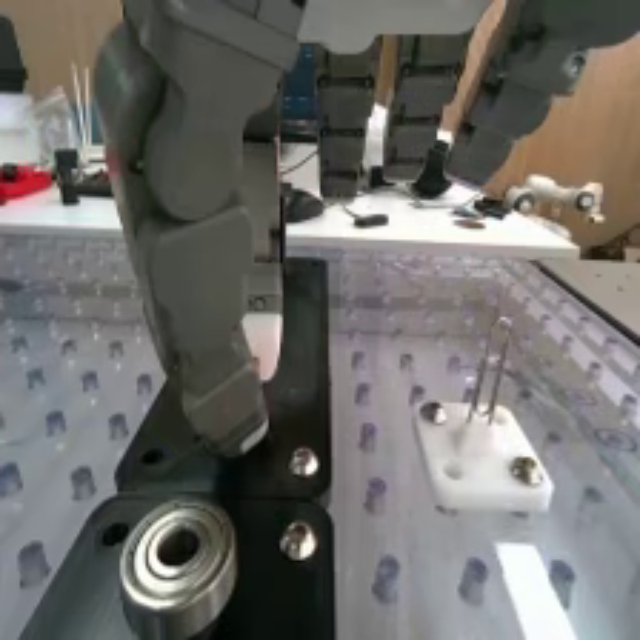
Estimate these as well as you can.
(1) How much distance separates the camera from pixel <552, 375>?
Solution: 192mm
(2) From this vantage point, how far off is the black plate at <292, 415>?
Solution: 145mm
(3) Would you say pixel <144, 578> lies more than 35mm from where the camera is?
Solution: yes
